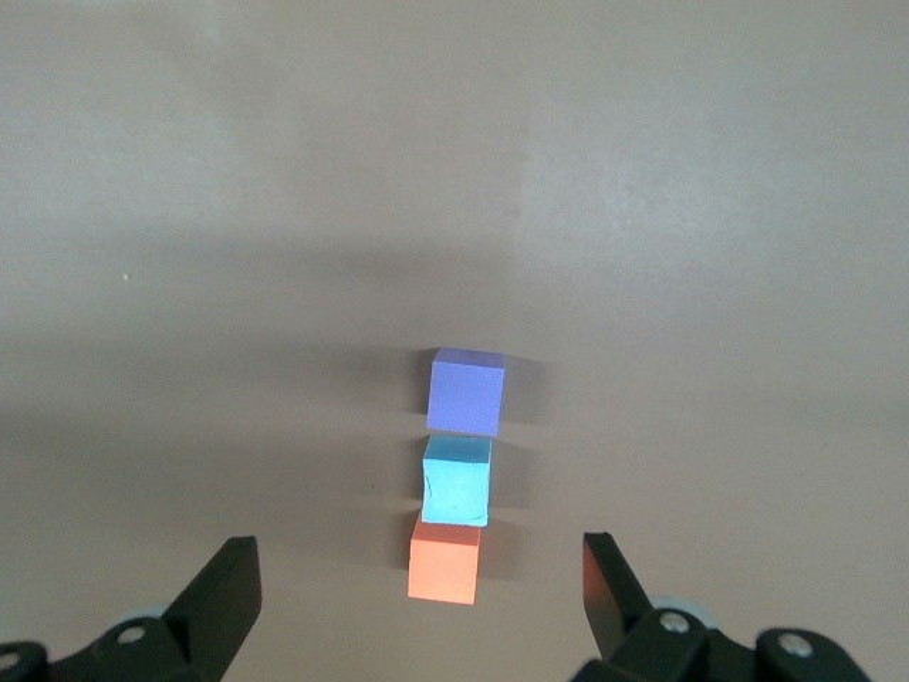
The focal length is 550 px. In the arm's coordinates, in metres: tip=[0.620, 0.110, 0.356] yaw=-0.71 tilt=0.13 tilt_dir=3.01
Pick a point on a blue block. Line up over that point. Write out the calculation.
Blue block: at (469, 377)
Spot straight below the gripper: (485, 335)
Error right in the image ≈ -0.011 m
Error up in the image ≈ -0.024 m
Image right, in the arm's axes = (cos(yaw), sin(yaw)) = (cos(-0.71), sin(-0.71)) = (0.758, -0.652)
Image up, in the arm's axes = (-sin(yaw), cos(yaw)) = (0.652, 0.758)
Move = error right × image right + error up × image up = -0.011 × (0.758, -0.652) + (-0.024) × (0.652, 0.758) = (-0.024, -0.011) m
New position = tip + move = (0.620, 0.110) + (-0.024, -0.011) = (0.596, 0.099) m
Length of the move = √((-0.024)² + (-0.011)²) = 0.026 m
Lined up already (within 0.02 m)? 0.026 ≥ 0.02, so no
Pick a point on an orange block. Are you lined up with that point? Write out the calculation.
Orange block: at (443, 550)
Spot straight below the gripper: (485, 335)
Error right in the image ≈ -0.036 m
Error up in the image ≈ -0.187 m
Image right, in the arm's axes = (cos(yaw), sin(yaw)) = (cos(-0.71), sin(-0.71)) = (0.758, -0.652)
Image up, in the arm's axes = (-sin(yaw), cos(yaw)) = (0.652, 0.758)
Move = error right × image right + error up × image up = -0.036 × (0.758, -0.652) + (-0.187) × (0.652, 0.758) = (-0.149, -0.118) m
New position = tip + move = (0.620, 0.110) + (-0.149, -0.118) = (0.471, -0.008) m
Length of the move = √((-0.149)² + (-0.118)²) = 0.190 m
Lined up (within 0.02 m)? 0.190 ≥ 0.02, so no
